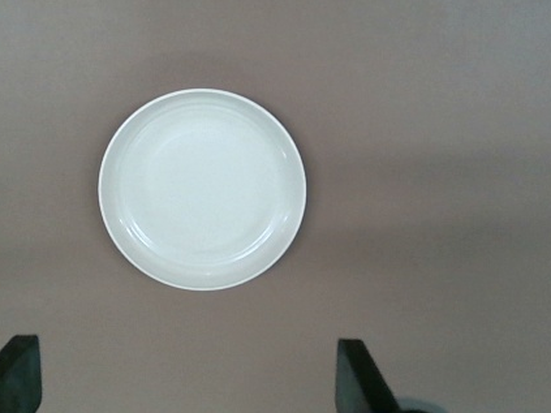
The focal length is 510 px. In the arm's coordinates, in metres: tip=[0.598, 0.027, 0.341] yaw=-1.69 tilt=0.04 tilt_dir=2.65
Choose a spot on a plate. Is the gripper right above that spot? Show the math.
Plate: pixel (203, 183)
Where the gripper would land: (216, 174)
Offset right in the image: about -0.013 m
Offset up in the image: about -0.010 m
Image right, in the arm's axes = (cos(yaw), sin(yaw)) = (cos(-1.69), sin(-1.69)) = (-0.119, -0.993)
Image up, in the arm's axes = (-sin(yaw), cos(yaw)) = (0.993, -0.119)
Move = offset right * image right + offset up * image up = -0.013 * (-0.119, -0.993) + (-0.010) * (0.993, -0.119) = (-0.008, 0.014) m
Goal = tip + move = (0.598, 0.027) + (-0.008, 0.014) = (0.590, 0.041) m
Distance to move = sqrt((-0.008)^2 + 0.014^2) = 0.016 m
Lined up (within 0.02 m)? 0.016 < 0.02, so yes
